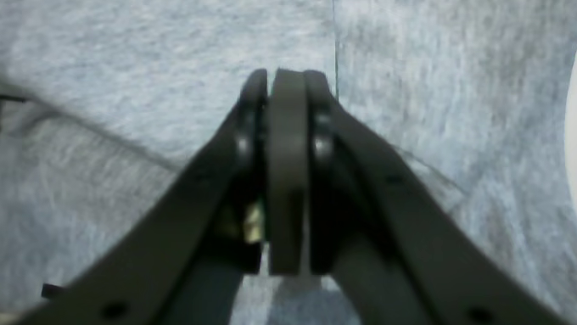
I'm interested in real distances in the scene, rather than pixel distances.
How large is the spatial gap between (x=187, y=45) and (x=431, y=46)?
9.8 centimetres

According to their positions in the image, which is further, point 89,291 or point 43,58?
point 43,58

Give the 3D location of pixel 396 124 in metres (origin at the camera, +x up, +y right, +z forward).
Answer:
(0.015, 0.041, 0.177)

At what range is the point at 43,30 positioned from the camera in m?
0.20

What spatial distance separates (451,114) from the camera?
0.17 meters

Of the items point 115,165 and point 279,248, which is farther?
point 115,165

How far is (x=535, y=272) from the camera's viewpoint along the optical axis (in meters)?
0.17

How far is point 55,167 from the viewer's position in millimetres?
208

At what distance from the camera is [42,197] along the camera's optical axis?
210 millimetres

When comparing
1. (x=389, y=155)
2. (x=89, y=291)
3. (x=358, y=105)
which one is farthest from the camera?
(x=358, y=105)

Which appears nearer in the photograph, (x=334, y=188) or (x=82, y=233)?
(x=334, y=188)

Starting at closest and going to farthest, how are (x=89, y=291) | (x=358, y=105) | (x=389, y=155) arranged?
(x=89, y=291), (x=389, y=155), (x=358, y=105)

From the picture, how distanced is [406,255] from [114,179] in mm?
164

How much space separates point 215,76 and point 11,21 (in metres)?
0.10

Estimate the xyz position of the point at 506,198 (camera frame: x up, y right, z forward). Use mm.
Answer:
(-13, 81, 171)

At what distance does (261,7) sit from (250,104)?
3.71 inches

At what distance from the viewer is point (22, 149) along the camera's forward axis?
0.21 metres

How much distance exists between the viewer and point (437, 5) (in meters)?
0.17

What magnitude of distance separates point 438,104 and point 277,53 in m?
0.07

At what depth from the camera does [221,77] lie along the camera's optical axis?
19.0 centimetres

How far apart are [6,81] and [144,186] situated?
3.18 inches

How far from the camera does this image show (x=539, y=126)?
167 mm

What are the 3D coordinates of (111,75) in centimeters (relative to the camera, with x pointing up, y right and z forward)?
(3.7, -7.6, 19.9)
